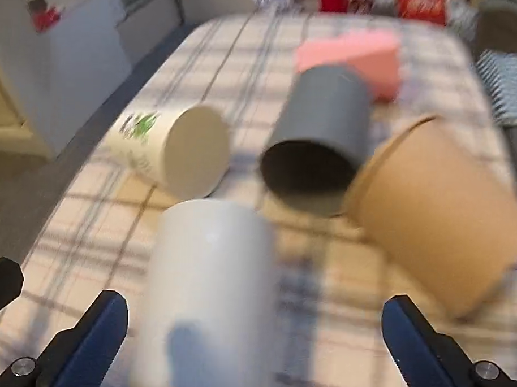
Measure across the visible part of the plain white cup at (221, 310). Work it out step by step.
True size: about 6.6 cm
Edges: (141, 302), (278, 316)
Size in pixels = sqrt((278 - 141)^2 + (316 - 302)^2) = 138 px
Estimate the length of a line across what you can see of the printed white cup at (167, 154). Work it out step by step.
True size: about 9.1 cm
Edges: (119, 160), (231, 147)
Size in pixels = sqrt((231 - 119)^2 + (160 - 147)^2) = 113 px
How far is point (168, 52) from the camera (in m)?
1.631
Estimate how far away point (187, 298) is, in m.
0.147
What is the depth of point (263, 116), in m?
0.325
